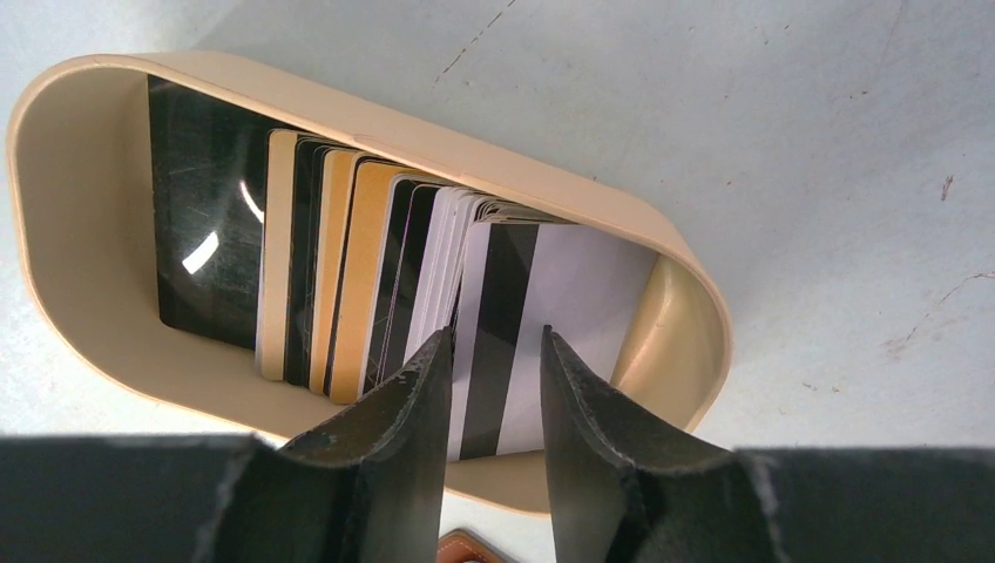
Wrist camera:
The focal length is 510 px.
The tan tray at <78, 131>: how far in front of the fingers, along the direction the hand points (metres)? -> Something like 0.032 metres.
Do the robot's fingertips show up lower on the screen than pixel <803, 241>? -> Yes.
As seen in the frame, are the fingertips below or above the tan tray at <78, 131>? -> The fingertips appear below the tan tray at <78, 131> in the frame.
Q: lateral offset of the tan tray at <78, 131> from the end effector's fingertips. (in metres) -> 0.109 metres left, roughly.
